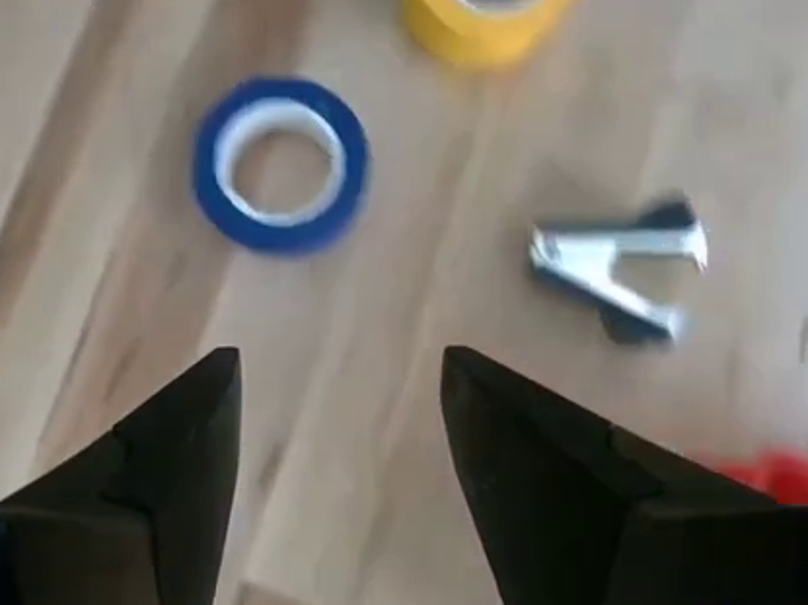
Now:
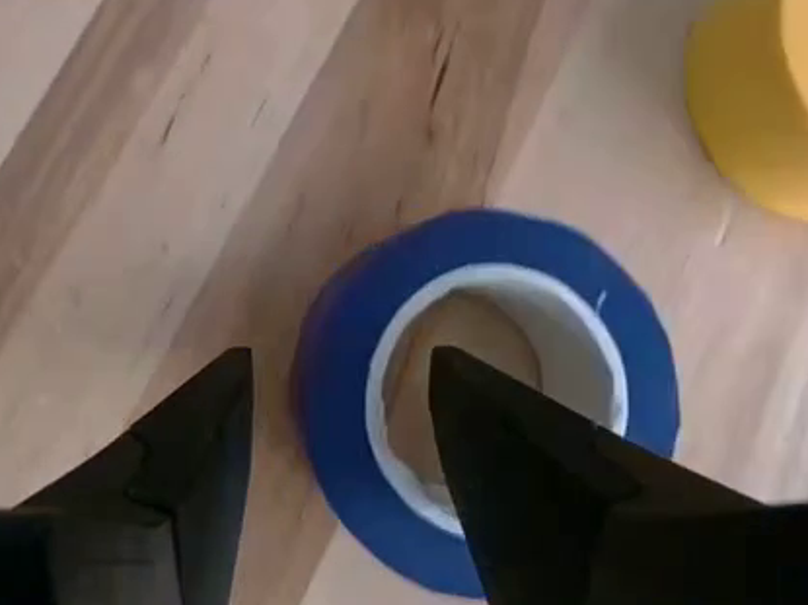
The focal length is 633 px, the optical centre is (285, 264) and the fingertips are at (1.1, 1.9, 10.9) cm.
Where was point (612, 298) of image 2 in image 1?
[334, 115]
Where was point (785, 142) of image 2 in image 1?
[432, 24]
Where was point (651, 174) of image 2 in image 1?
[384, 55]
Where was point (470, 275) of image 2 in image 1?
[261, 107]
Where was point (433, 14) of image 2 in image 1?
out of view
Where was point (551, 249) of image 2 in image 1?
[300, 92]
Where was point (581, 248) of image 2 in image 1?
[314, 90]
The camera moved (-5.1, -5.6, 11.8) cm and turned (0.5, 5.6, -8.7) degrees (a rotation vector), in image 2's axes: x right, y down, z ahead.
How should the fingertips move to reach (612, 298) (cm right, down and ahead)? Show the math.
In image 1: (334, 115)
Lens distortion: small
With the camera's turn undone = (334, 115) rotated by (-0.5, -5.6, 8.7) degrees = (294, 126)
Disparity in x = 294 - 612 = -318 px
Pixels from centre = 294 - 285 = 9 px
Depth = (focal length * move right - pixels from centre * move ahead) / disparity = (633 * (-5.1) - 9 * 11.8) / (-318) = (-3228.3 - 106.2) / (-318) = -3334.5 / (-318) = 10.5 cm
Right of the camera = (x - centre x) * depth / focal length = (612 - 285) * 10.5 / 633 = 5.4 cm
Down from the camera = (y - centre y) * depth / focal length = (298 - 264) * 10.5 / 633 = 0.6 cm
From the fingertips = (right, down, depth) - fingertips = (5.4, 0.6, 10.5) - (1.1, 1.9, 10.9) = (4.3, -1.3, -0.4) cm
Would closing now pinch that exact spot? maybe
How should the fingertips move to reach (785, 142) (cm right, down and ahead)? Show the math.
In image 1: (432, 24)
Lens distortion: small
With the camera's turn undone = (432, 24) rotated by (-0.5, -5.6, 8.7) degrees = (401, 55)
Disparity in x = 401 - 785 = -384 px
Pixels from centre = 401 - 285 = 116 px
Depth = (focal length * move right - pixels from centre * move ahead) / disparity = (633 * (-5.1) - 116 * 11.8) / (-384) = (-3228.3 - 1368.8) / (-384) = -4597.1 / (-384) = 12.0 cm
Right of the camera = (x - centre x) * depth / focal length = (785 - 285) * 12.0 / 633 = 9.5 cm
Down from the camera = (y - centre y) * depth / focal length = (142 - 264) * 12.0 / 633 = -2.3 cm
From the fingertips = (right, down, depth) - fingertips = (9.5, -2.3, 12.0) - (1.1, 1.9, 10.9) = (8.4, -4.2, 1.1) cm
Would closing now pinch that exact spot? no
